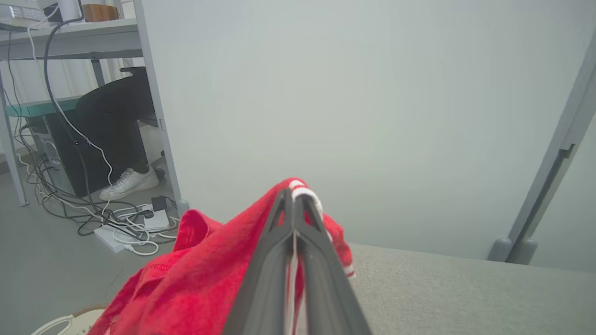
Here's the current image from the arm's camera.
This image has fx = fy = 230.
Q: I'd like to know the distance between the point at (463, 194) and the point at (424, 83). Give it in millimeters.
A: My estimate is 294 mm.
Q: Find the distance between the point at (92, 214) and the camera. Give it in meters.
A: Looks like 1.088 m.
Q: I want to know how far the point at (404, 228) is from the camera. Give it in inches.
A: Its depth is about 25.2 in.
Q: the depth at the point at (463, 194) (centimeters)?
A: The depth is 57.5 cm.
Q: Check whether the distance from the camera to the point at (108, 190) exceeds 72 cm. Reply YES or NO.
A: YES
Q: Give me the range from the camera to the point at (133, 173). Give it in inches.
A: Somewhere near 50.6 in.
